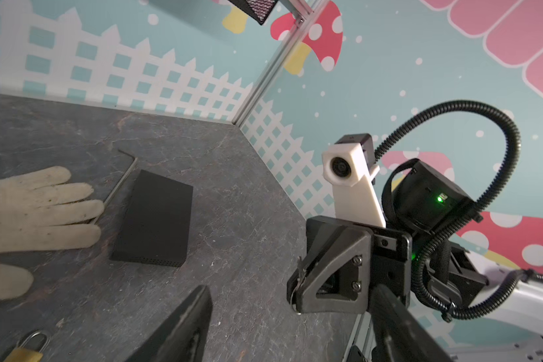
How far must I translate sideways so my jaws align with the black box at column 156, row 221? Reply in plain English. Answer: Laterally, the black box at column 156, row 221 lies away from the gripper tips by 22.2 centimeters to the left.
How far must the end effector move forward until its tips are level with the bent metal rod at column 120, row 183? Reply in plain English. Answer: Projected onto the approach axis, the distance from the fingertips to the bent metal rod at column 120, row 183 comes to 28.6 centimeters.
Is the cream glove at column 28, row 208 to your left, gripper-wise? Answer: yes
